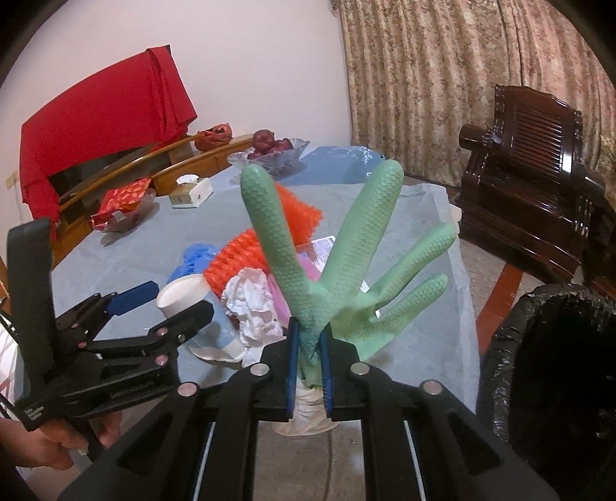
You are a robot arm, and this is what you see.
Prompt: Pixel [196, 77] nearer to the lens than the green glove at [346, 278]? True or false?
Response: false

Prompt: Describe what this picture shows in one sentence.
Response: A black gripper is in front of a green rubber glove with its fingers pointing up, with a cloth-covered table holding assorted items behind it in a room with patterned curtains.

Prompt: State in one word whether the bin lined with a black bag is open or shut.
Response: Open

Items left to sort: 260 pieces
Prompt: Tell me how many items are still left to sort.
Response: 260 pieces

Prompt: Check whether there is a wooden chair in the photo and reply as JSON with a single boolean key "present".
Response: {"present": true}

